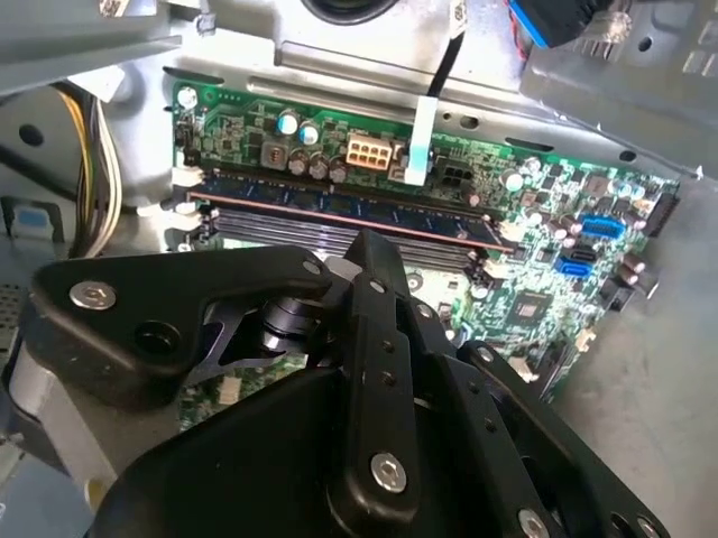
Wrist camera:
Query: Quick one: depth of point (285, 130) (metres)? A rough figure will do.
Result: 0.19
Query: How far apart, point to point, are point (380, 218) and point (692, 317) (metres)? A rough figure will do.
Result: 0.16
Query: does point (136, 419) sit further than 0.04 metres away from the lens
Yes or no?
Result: Yes.
